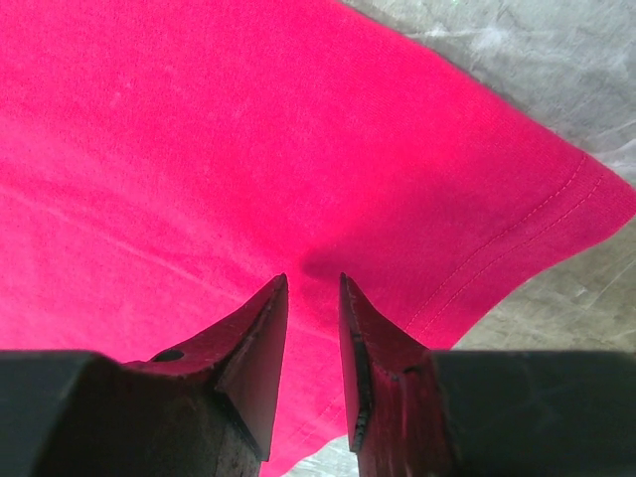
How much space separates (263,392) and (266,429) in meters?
0.014

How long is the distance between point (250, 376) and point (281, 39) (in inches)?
3.68

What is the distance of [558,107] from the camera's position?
0.386 ft

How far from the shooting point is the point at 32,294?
210 millimetres

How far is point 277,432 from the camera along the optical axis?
0.255m

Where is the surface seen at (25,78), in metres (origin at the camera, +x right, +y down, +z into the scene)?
(-0.105, -0.056, 0.136)

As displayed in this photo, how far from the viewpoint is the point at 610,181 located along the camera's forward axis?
118 mm

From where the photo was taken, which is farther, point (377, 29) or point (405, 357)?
point (377, 29)

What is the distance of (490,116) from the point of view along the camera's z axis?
118 millimetres

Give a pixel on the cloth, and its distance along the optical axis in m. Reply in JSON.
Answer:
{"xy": [247, 129], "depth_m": 0.134}

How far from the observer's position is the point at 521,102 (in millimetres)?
118

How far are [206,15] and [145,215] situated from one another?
84mm

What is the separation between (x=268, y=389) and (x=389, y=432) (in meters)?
0.063

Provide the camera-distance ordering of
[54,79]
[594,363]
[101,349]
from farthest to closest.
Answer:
[101,349], [54,79], [594,363]

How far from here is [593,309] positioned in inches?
6.28

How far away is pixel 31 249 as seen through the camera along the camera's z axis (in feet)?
0.628

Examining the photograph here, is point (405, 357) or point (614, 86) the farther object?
point (614, 86)

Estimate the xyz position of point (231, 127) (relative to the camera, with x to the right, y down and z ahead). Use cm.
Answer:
(-3.3, -3.8, 13.5)
